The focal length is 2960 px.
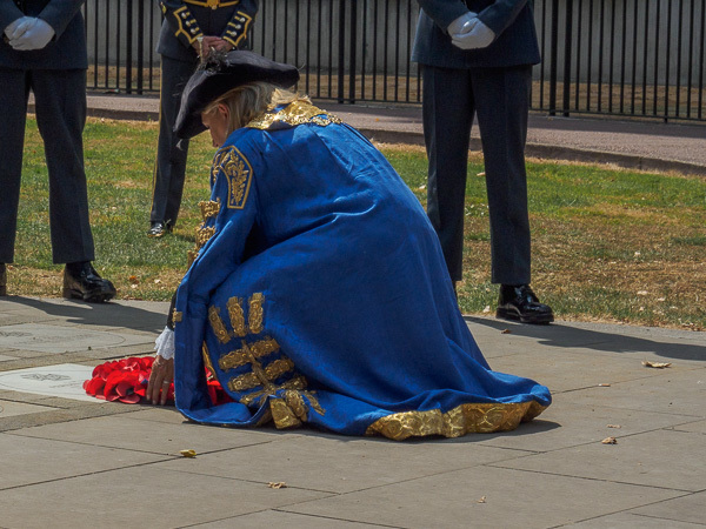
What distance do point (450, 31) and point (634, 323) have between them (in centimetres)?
177

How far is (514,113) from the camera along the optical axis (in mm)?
14375

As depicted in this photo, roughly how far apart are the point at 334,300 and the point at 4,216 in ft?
19.0

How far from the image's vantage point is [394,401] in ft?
31.8

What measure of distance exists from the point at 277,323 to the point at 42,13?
5146mm

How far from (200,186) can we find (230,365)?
602 inches

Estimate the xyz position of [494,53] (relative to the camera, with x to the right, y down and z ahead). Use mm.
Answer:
(686, -1022, 14305)

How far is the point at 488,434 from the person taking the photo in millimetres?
9539

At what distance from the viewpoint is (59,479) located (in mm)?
8062

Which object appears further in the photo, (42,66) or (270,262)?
(42,66)

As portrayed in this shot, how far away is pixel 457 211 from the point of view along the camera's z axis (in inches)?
577

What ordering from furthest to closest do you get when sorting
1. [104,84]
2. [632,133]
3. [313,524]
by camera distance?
[104,84] > [632,133] > [313,524]

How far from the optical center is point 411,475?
8.31 m

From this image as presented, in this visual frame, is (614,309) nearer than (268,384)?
No

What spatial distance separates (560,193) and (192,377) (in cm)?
1507

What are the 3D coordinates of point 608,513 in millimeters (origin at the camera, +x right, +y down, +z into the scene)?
(649, 631, 7492)

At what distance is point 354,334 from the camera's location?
9.79 m

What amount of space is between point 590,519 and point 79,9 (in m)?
8.15

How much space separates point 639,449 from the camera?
903 centimetres

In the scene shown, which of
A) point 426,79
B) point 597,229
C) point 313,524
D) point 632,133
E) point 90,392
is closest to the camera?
point 313,524

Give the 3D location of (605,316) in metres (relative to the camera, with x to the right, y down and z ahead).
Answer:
(1.27, 0.26, 14.93)

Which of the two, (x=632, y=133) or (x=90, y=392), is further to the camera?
(x=632, y=133)

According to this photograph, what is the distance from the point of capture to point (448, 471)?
8.41 metres
